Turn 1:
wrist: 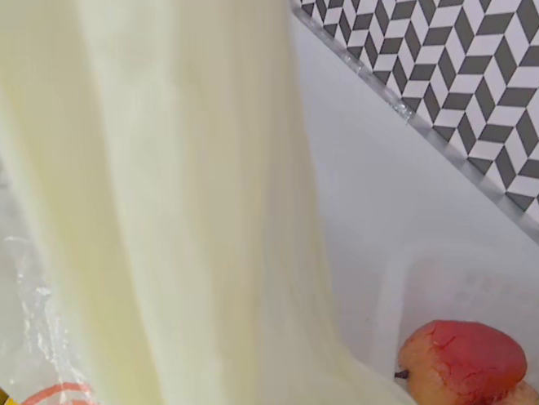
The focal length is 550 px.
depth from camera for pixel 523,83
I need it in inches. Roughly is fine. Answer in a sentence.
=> The photo places pixel 523,83 at a depth of 21 inches.
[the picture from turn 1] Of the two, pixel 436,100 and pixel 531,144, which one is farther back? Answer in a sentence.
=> Looking at pixel 436,100 and pixel 531,144, the one further back is pixel 436,100.
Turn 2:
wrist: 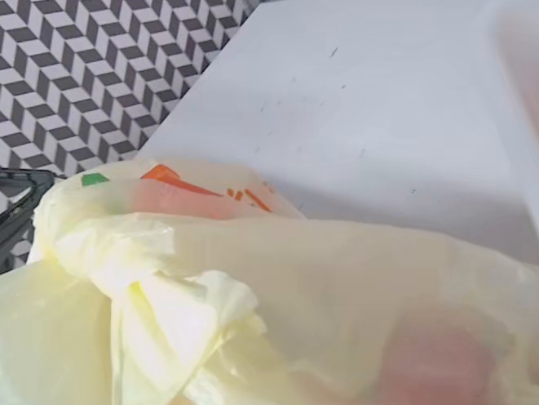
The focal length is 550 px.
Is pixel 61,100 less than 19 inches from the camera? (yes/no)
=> No
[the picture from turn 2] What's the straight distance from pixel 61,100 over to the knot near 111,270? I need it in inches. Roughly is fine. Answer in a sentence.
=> The distance separating pixel 61,100 and the knot near 111,270 is roughly 25 inches.
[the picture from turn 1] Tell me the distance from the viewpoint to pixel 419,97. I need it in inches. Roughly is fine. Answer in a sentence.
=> The z-distance from the camera to pixel 419,97 is 25 inches.
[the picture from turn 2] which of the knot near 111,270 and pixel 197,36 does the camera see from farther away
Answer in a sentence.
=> Between the knot near 111,270 and pixel 197,36, the more distant from the lens is pixel 197,36.
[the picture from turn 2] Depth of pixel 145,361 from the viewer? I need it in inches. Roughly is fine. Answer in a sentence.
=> From the look of it, pixel 145,361 is 6 inches from the camera.
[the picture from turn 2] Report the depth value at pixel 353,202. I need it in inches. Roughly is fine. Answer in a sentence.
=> From the look of it, pixel 353,202 is 18 inches from the camera.
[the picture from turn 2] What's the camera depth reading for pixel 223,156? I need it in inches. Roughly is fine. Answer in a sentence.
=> The z-distance from the camera to pixel 223,156 is 24 inches.
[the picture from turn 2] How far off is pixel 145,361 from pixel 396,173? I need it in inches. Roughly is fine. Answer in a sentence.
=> A string stretched from pixel 396,173 to pixel 145,361 would measure 13 inches.
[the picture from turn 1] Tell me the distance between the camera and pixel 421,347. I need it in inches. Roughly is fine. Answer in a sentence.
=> Seen from the camera, pixel 421,347 lies at a depth of 14 inches.
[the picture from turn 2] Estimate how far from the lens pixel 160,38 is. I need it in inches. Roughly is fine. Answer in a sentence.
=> The depth of pixel 160,38 is 32 inches.
